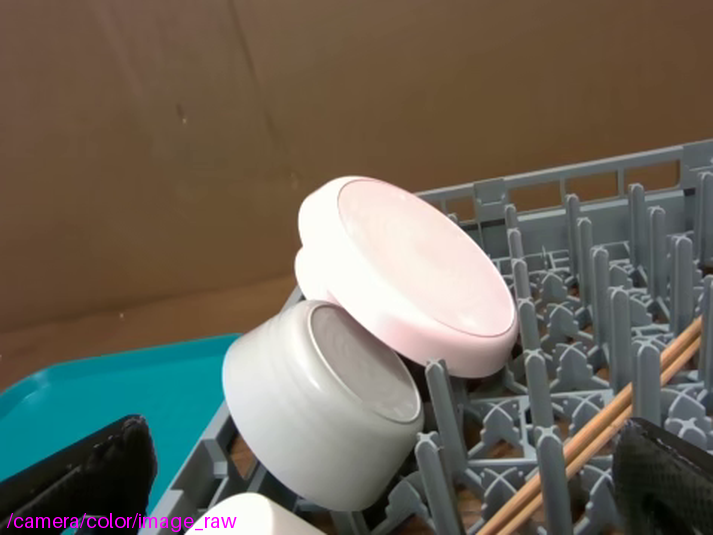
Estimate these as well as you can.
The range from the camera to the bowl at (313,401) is 23.2 centimeters.
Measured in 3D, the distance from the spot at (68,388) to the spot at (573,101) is 63.7 centimeters.
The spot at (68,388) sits 53.9 centimeters from the camera.
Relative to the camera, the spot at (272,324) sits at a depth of 26.6 centimeters.
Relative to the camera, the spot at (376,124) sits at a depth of 55.7 centimeters.
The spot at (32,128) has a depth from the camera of 60.4 centimeters.
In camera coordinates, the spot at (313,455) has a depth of 23.1 centimeters.
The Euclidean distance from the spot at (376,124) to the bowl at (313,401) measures 40.1 centimeters.
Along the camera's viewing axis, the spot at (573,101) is 52.3 centimeters out.
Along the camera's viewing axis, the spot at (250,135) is 58.0 centimeters out.
